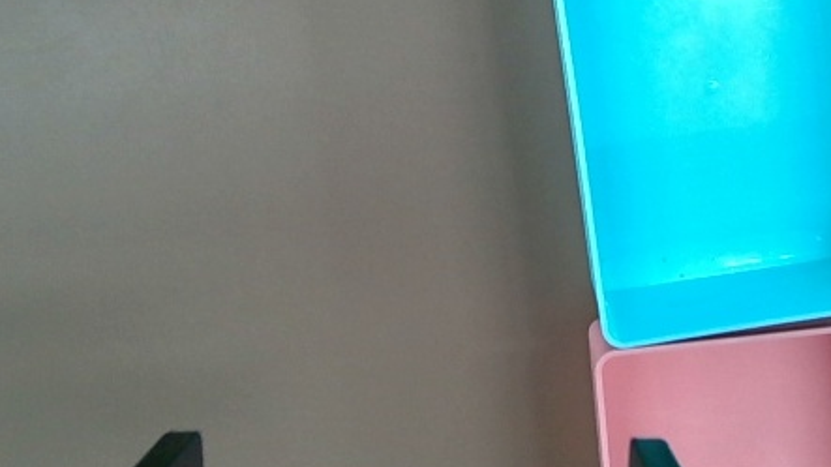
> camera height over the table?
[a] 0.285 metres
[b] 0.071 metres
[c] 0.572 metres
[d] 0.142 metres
[c]
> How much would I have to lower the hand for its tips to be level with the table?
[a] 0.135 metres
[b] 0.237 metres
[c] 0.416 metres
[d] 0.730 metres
[c]
